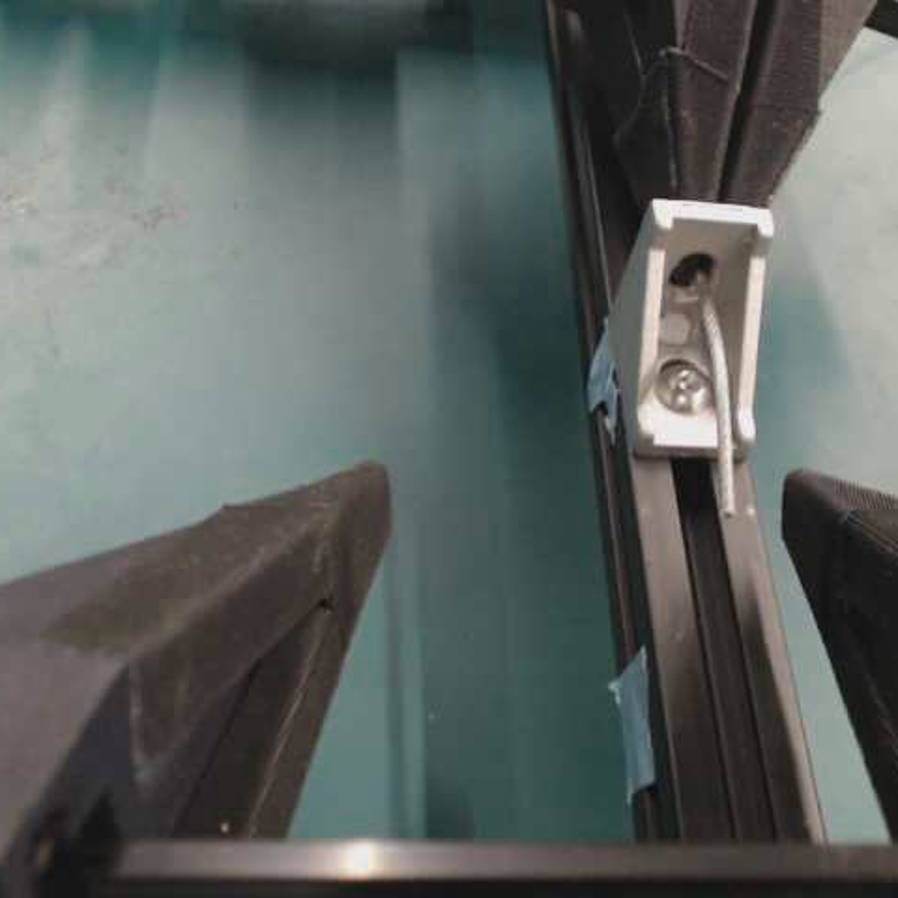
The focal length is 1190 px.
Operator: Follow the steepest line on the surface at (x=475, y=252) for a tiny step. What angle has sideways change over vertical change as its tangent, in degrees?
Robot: 90
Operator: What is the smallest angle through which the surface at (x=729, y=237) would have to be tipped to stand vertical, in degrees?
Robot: 3
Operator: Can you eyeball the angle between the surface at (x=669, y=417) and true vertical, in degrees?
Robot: 87
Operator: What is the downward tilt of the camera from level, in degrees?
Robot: 53
